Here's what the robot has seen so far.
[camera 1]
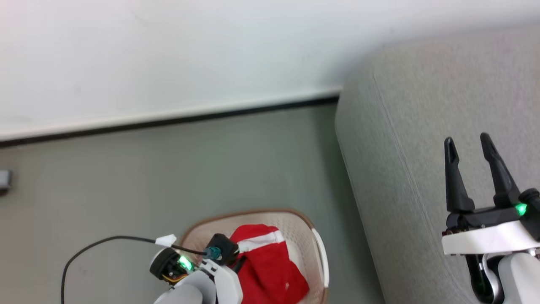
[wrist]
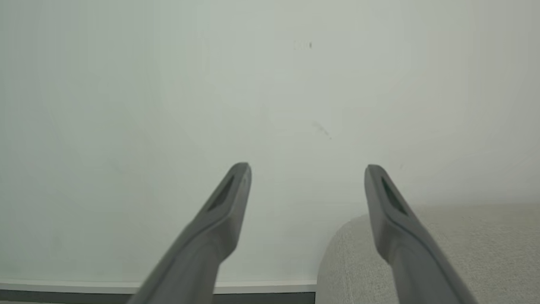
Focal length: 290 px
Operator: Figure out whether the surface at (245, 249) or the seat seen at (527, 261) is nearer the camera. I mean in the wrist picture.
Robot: The seat seen at (527, 261).
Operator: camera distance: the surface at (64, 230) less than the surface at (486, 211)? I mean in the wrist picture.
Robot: No.
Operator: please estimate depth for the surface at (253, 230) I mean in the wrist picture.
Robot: 25.8 inches.
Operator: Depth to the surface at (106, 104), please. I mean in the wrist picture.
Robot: 23.8 inches.
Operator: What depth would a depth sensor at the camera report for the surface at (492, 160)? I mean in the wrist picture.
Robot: 20.4 inches.
